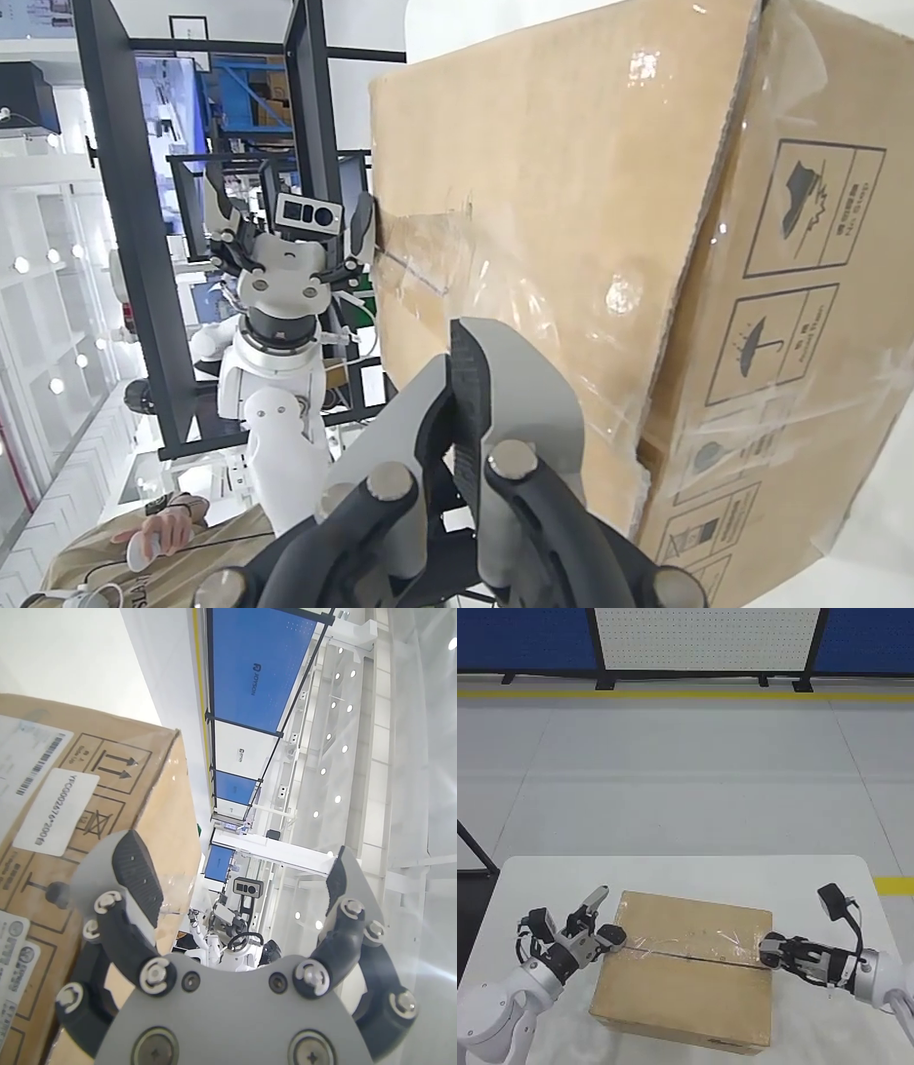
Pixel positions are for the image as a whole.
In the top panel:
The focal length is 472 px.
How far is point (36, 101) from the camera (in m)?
2.655
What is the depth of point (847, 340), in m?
0.151
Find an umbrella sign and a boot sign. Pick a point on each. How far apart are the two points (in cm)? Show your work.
Umbrella sign: pixel (762, 346), depth ≈ 13.0 cm
Boot sign: pixel (821, 200), depth ≈ 11.5 cm
Difference across the image ≈ 3.9 cm
Depth difference = 13.0 - 11.5 = 1.5 cm
Straight-line distance = √(difference across the image² + depth difference²) = √(3.9² + 1.5²) = 4.2 cm
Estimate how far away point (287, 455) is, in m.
0.466
